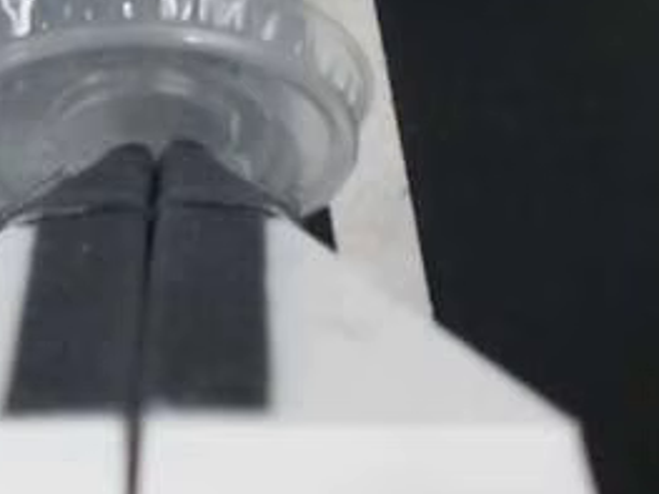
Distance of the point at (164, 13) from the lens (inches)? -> 4.8 in
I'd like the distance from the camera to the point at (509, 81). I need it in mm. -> 188 mm
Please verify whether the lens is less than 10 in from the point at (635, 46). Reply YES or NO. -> YES
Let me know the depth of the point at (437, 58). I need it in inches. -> 7.4 in
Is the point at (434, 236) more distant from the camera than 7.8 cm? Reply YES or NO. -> YES
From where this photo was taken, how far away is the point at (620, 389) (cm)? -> 18.2 cm
